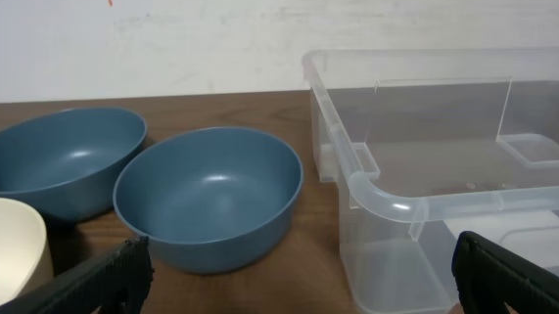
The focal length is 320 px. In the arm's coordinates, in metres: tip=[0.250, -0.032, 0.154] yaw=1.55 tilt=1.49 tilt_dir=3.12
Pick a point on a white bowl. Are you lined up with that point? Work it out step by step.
White bowl: pixel (16, 261)
Going straight down, the gripper lands: below the picture
Gap right in the picture ≈ -0.226 m
Gap up in the picture ≈ 0.108 m
Picture right, in the arm's axes = (cos(yaw), sin(yaw)) = (cos(1.55), sin(1.55)) = (0.021, 1.000)
Picture up, in the arm's axes = (-sin(yaw), cos(yaw)) = (-1.000, 0.021)
Move = gap right × picture right + gap up × picture up = -0.226 × (0.021, 1.000) + 0.108 × (-1.000, 0.021) = (-0.113, -0.224) m
Goal = tip + move = (0.250, -0.032) + (-0.113, -0.224) = (0.137, -0.256) m
Distance to move = √((-0.113)² + (-0.224)²) = 0.251 m
Lined up (within 0.02 m)? 0.251 ≥ 0.02, so no
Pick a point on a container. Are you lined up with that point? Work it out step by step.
Container: pixel (460, 137)
Going straight down, the gripper lands: below the picture
Gap right in the picture ≈ 0.237 m
Gap up in the picture ≈ 0.318 m
Picture right, in the arm's axes = (cos(yaw), sin(yaw)) = (cos(1.55), sin(1.55)) = (0.021, 1.000)
Picture up, in the arm's axes = (-sin(yaw), cos(yaw)) = (-1.000, 0.021)
Move = gap right × picture right + gap up × picture up = 0.237 × (0.021, 1.000) + 0.318 × (-1.000, 0.021) = (-0.313, 0.244) m
Goal = tip + move = (0.250, -0.032) + (-0.313, 0.244) = (-0.063, 0.212) m
Distance to move = √((-0.313)² + 0.244²) = 0.397 m
Lined up (within 0.02 m)? 0.397 ≥ 0.02, so no
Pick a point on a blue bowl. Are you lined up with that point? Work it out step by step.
Blue bowl: pixel (206, 195)
Going straight down, the gripper lands: below the picture
Gap right in the picture ≈ -0.090 m
Gap up in the picture ≈ 0.200 m
Picture right, in the arm's axes = (cos(yaw), sin(yaw)) = (cos(1.55), sin(1.55)) = (0.021, 1.000)
Picture up, in the arm's axes = (-sin(yaw), cos(yaw)) = (-1.000, 0.021)
Move = gap right × picture right + gap up × picture up = -0.090 × (0.021, 1.000) + 0.200 × (-1.000, 0.021) = (-0.202, -0.086) m
Goal = tip + move = (0.250, -0.032) + (-0.202, -0.086) = (0.048, -0.118) m
Distance to move = √((-0.202)² + (-0.086)²) = 0.220 m
Lined up (within 0.02 m)? 0.220 ≥ 0.02, so no
